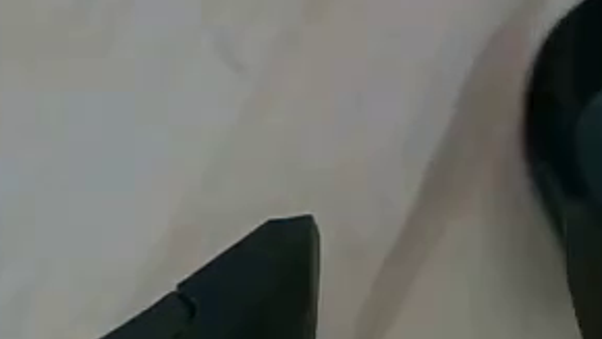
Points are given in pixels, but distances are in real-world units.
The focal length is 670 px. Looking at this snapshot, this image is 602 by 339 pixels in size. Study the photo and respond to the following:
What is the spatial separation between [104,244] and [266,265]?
3.27 inches

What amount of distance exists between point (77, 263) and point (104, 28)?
2.20 inches

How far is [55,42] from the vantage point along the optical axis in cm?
16.6

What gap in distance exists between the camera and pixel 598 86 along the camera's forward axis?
13.7 cm

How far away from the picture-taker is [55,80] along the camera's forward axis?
0.164 metres

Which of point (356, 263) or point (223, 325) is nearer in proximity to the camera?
point (223, 325)

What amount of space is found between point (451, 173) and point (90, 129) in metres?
0.086

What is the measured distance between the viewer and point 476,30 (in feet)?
0.548

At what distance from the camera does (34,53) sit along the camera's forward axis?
0.544ft

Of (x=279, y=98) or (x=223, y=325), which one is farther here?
(x=279, y=98)

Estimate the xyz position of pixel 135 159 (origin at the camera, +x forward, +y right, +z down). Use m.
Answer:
(0.161, -0.038, -0.003)

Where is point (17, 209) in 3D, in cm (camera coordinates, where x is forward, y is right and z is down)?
(15.9, -6.3, 0.8)

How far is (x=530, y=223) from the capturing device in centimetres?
15.8

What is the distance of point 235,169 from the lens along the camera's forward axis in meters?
0.161

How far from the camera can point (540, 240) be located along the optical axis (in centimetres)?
15.7

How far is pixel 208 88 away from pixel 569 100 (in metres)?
0.084

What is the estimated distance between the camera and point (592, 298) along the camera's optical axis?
92mm

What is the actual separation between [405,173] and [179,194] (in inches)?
2.08

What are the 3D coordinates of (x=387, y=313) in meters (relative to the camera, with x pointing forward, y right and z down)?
(0.155, 0.020, 0.032)

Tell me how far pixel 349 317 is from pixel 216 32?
0.075m
